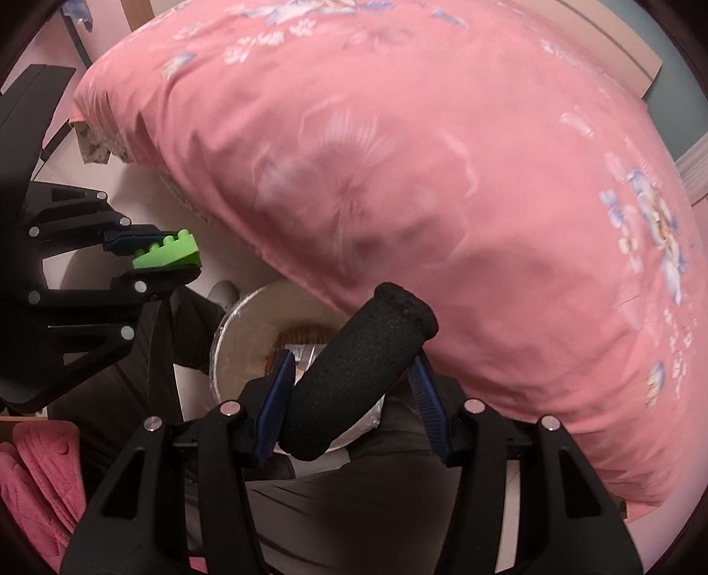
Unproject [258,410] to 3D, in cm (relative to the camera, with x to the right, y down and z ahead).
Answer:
(-3.0, 3.9, 7.8)

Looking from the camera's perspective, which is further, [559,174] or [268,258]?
[268,258]

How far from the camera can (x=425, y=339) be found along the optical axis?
10.5 centimetres

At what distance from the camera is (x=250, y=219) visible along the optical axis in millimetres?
221

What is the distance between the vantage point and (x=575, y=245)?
0.132 m

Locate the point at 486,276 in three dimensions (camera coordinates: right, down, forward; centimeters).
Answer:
(8.1, -0.8, 14.9)

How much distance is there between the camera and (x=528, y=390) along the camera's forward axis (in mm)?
162

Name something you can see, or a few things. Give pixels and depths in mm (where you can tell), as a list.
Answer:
- black foam cylinder (354,376): 99 mm
- pink floral quilt (442,176): 143 mm
- clear bag (248,327)

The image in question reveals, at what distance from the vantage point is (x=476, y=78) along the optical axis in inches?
7.14

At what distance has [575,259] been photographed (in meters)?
0.131

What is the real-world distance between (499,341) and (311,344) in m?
0.459

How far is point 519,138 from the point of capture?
0.504 ft

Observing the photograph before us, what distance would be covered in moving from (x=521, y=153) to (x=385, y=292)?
0.495ft

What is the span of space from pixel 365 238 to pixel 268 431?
12.9cm

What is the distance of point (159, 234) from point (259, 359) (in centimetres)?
37.6

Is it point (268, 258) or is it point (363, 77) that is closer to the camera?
point (363, 77)

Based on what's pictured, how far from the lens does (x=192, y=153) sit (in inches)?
7.52

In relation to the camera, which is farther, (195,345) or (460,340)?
(195,345)
